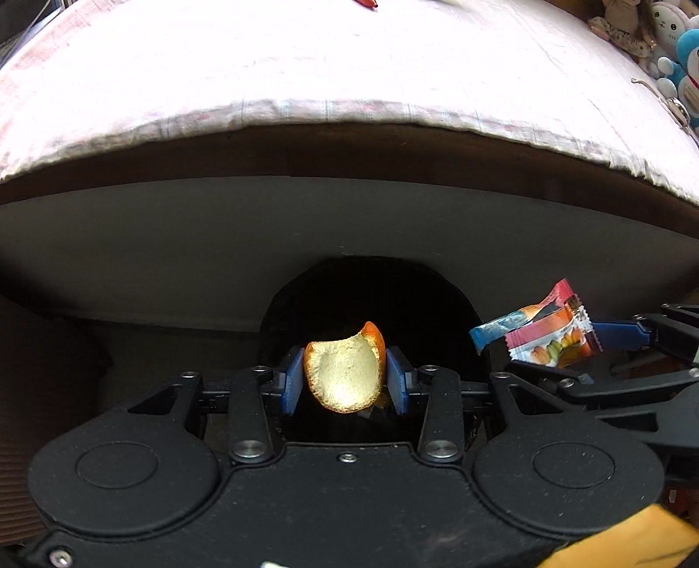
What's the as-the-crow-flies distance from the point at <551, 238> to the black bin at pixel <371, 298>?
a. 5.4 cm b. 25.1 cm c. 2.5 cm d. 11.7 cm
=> b.
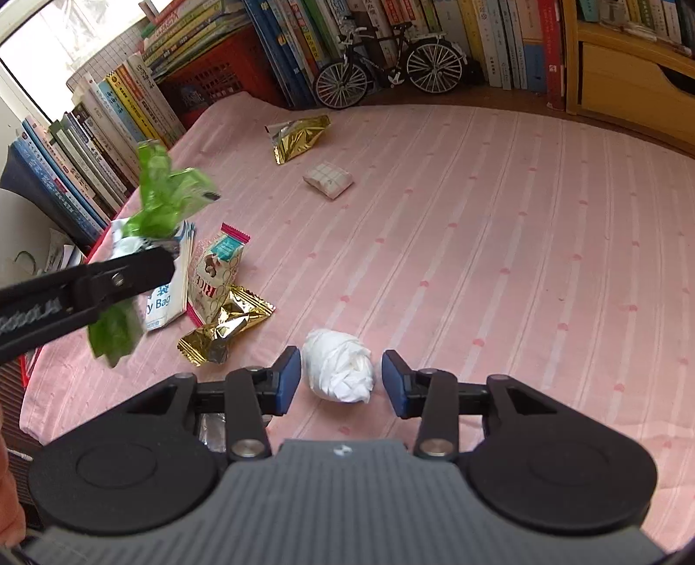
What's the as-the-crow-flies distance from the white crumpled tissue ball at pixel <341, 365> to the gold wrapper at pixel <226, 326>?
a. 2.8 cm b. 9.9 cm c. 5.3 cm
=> b.
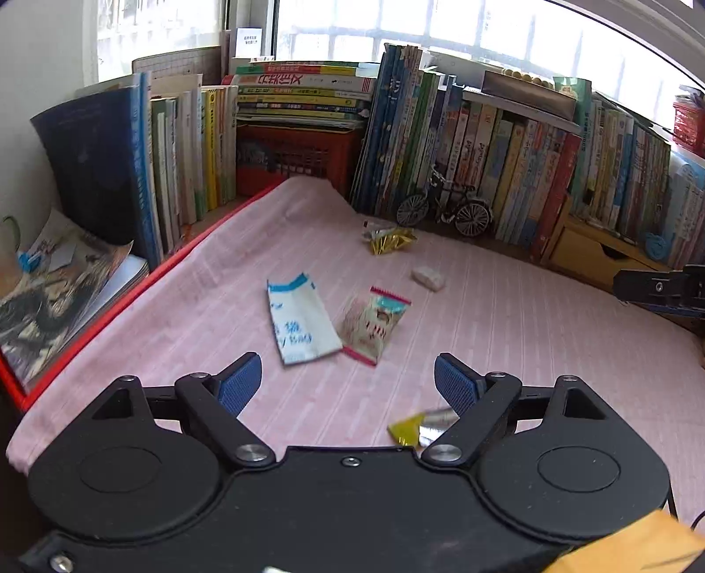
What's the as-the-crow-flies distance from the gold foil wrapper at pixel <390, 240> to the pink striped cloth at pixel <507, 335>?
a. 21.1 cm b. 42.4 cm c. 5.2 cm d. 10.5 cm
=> a.
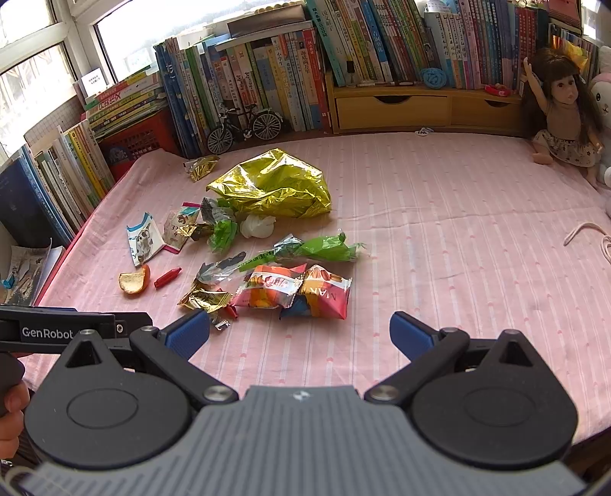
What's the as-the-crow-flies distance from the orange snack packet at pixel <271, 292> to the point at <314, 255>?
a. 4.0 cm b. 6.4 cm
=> b.
